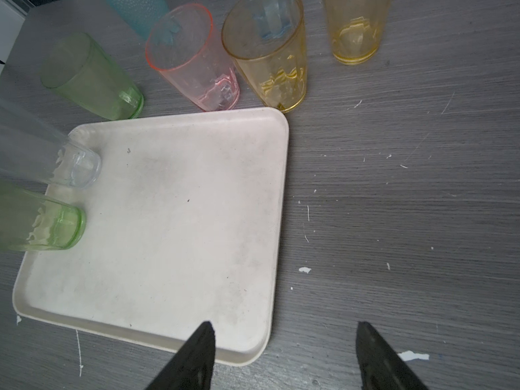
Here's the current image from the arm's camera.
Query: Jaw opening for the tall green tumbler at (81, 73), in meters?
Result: Approx. 0.072 m.
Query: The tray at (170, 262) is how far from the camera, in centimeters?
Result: Approx. 27.5 cm.
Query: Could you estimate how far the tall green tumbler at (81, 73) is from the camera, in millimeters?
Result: Approx. 276 mm.
